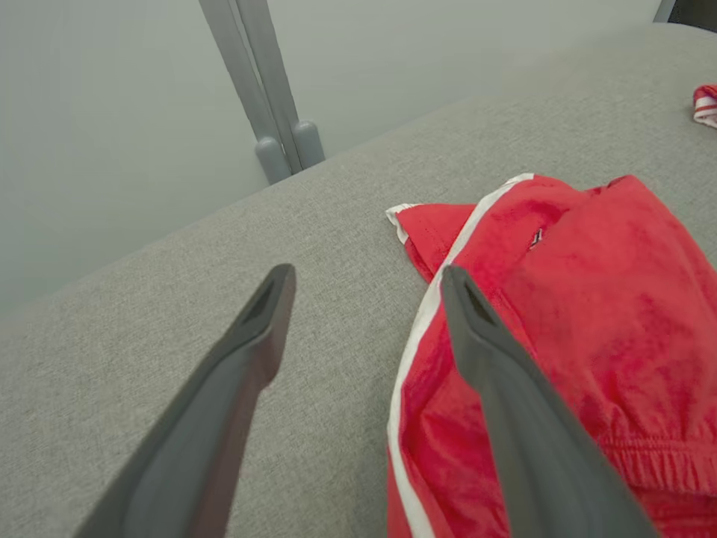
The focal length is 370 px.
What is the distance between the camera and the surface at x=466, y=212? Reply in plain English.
From the viewpoint of this photo, the surface at x=466, y=212 is 244 mm away.
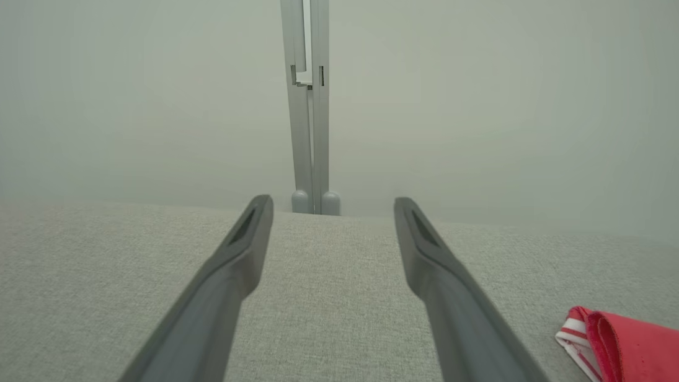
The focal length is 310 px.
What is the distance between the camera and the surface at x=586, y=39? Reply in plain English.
From the viewpoint of this photo, the surface at x=586, y=39 is 482 mm away.
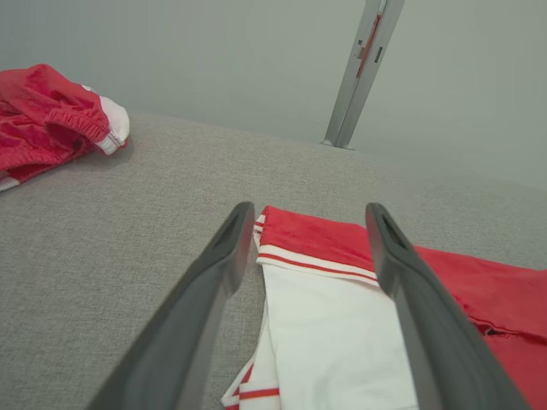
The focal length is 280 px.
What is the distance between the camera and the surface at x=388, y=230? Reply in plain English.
From the viewpoint of this photo, the surface at x=388, y=230 is 88 mm away.
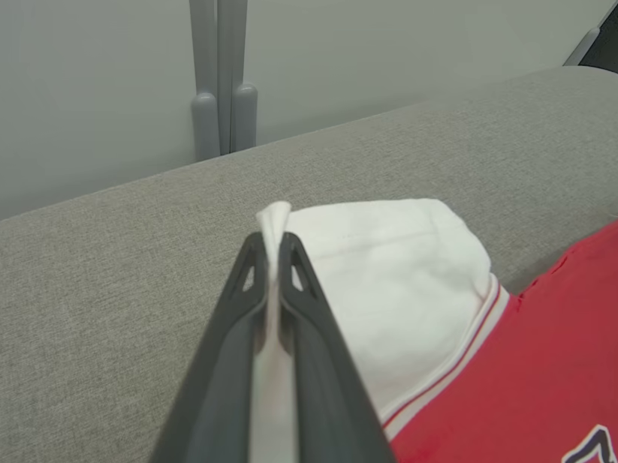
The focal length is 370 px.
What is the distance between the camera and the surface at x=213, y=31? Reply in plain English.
From the viewpoint of this photo, the surface at x=213, y=31 is 461 mm away.
